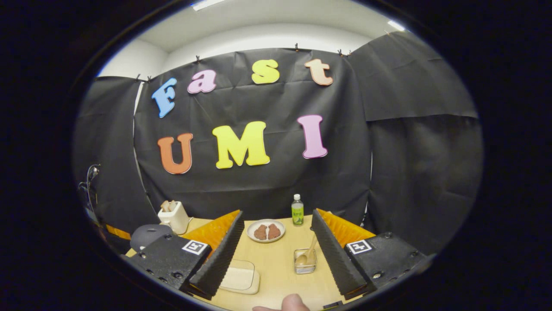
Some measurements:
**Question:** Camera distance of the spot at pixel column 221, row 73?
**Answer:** around 30.6 inches

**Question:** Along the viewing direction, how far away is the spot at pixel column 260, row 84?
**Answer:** around 32.5 inches

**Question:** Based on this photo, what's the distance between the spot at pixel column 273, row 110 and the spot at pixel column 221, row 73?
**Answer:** around 20.7 inches

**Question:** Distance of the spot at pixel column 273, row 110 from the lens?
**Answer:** around 33.4 inches

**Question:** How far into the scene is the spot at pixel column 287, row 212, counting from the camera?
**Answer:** around 34.8 inches

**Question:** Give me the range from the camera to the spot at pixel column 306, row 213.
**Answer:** around 35.0 inches

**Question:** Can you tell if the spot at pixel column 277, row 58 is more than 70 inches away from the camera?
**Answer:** no

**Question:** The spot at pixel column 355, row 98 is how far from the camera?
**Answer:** around 33.0 inches

